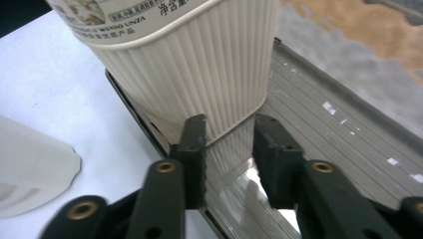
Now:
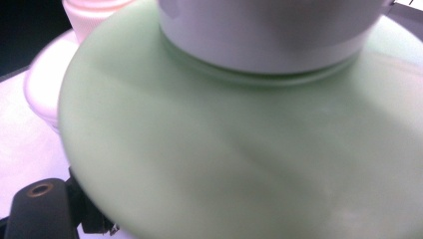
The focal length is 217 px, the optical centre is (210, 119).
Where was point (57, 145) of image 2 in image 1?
[102, 69]
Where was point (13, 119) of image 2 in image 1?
[66, 41]
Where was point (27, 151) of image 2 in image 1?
[75, 73]
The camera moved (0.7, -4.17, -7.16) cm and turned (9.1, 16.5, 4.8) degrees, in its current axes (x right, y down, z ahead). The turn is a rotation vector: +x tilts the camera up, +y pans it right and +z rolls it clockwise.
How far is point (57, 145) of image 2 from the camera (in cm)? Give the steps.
Match in image 1: (102, 69)
Lens distortion: small
With the camera's turn undone = (102, 69) rotated by (-9.1, -16.5, -4.8) degrees = (9, 111)
Disparity in x = 9 − 57 = -48 px
Pixels from centre = 9 − 210 = -201 px
Depth = (focal length × move right − pixels from centre × move ahead) / disparity = (217 × 0.7 − (-201) × (-7.16)) / (-48) = (151.9 − 1439.16) / (-48) = -1287.26 / (-48) = 26.8 cm
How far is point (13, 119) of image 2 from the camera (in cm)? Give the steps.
Match in image 1: (66, 41)
Lens distortion: small
With the camera's turn undone = (66, 41) rotated by (-9.1, -16.5, -4.8) degrees = (-45, 80)
Disparity in x = -45 − 13 = -58 px
Pixels from centre = -45 − 210 = -255 px
Depth = (focal length × move right − pixels from centre × move ahead) / disparity = (217 × 0.7 − (-255) × (-7.16)) / (-58) = (151.9 − 1825.8) / (-58) = -1673.9 / (-58) = 28.9 cm
